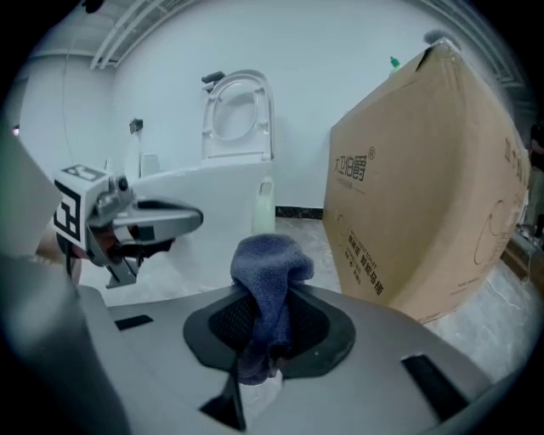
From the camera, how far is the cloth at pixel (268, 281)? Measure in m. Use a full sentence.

Looking through the camera, the cloth at pixel (268, 281) is about 0.078 metres away.

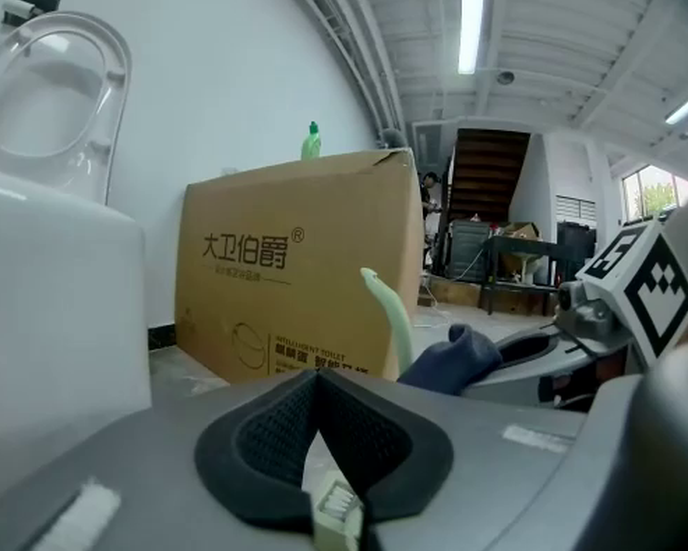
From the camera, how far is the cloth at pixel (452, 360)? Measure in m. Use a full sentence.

Looking through the camera, the cloth at pixel (452, 360) is about 0.136 metres away.

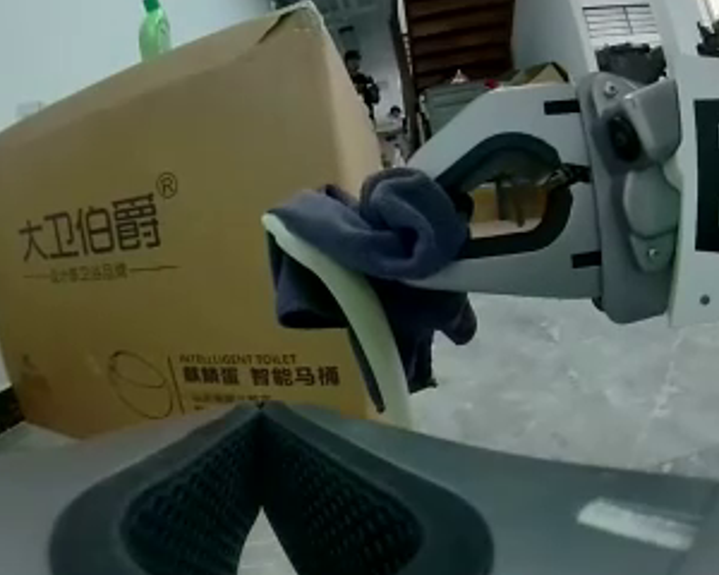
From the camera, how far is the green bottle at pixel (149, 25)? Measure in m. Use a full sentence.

Looking through the camera, the green bottle at pixel (149, 25) is about 0.469 metres away.

